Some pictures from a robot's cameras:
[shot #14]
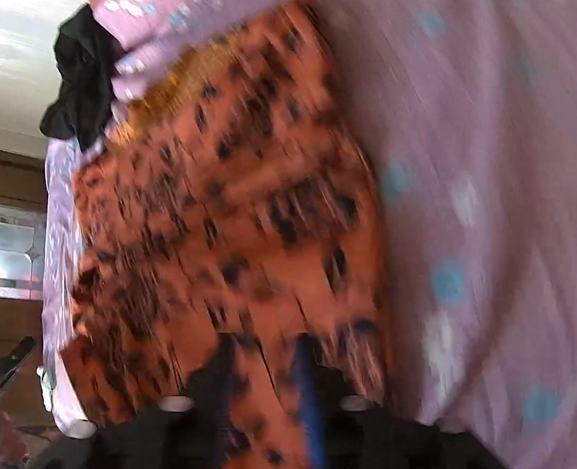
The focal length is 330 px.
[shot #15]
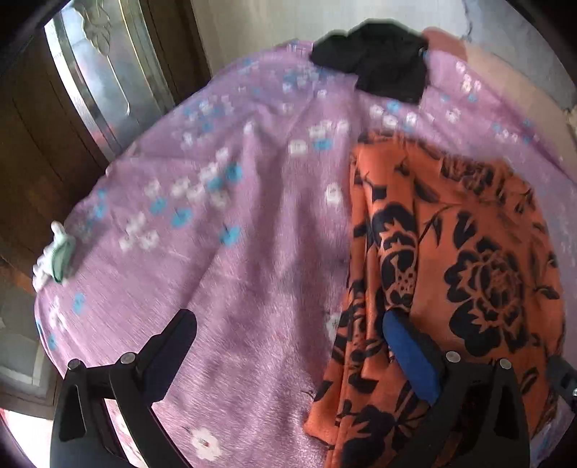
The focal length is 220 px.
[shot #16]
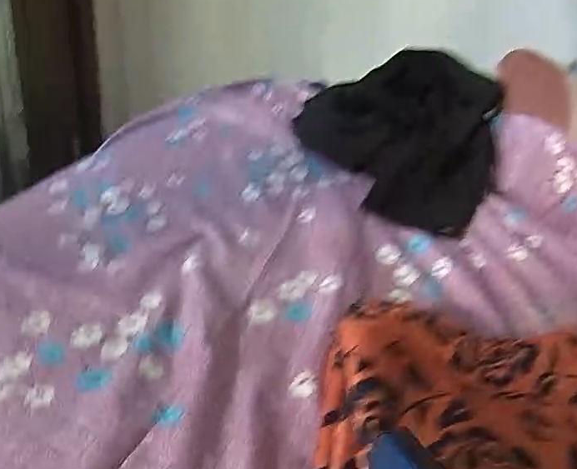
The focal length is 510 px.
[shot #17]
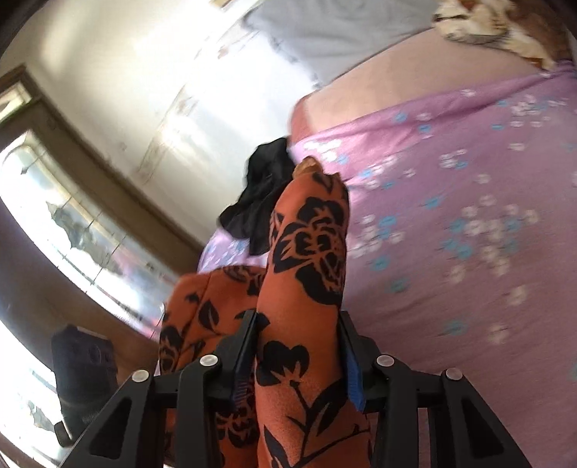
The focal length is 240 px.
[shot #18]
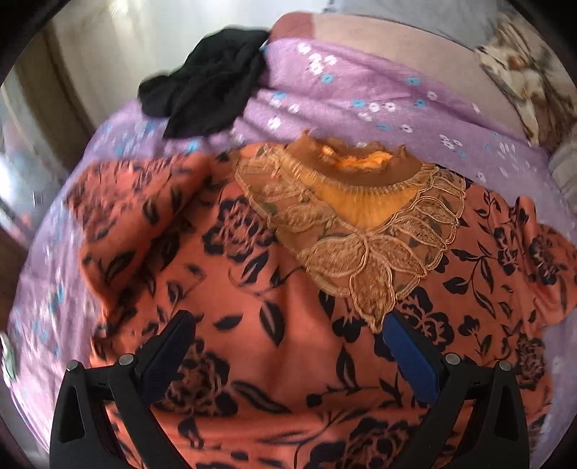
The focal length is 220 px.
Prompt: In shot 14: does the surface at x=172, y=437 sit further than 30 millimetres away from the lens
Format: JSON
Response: {"result": true}

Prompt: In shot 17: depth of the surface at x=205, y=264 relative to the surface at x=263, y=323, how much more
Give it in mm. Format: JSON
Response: {"result_mm": 708}

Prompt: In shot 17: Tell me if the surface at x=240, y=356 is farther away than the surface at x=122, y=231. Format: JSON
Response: {"result": false}

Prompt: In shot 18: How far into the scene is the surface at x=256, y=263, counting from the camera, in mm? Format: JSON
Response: {"result_mm": 169}

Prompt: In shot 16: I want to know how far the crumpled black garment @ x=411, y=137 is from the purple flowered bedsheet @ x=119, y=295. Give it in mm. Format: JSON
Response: {"result_mm": 402}

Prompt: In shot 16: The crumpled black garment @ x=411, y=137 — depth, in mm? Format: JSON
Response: {"result_mm": 617}

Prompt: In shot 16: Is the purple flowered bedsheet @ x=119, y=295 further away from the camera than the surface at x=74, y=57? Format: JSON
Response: {"result": false}

